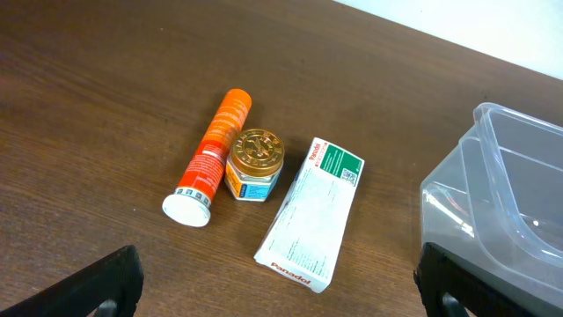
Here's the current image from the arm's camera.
Looking through the camera, the gold-capped jar is about 20.4 cm away.
For the gold-capped jar, the width is 4.0 cm.
The overall length of the gold-capped jar works out to 5.7 cm.
The orange bottle at [186, 203] and the gold-capped jar at [255, 161] are 5.5 cm apart.
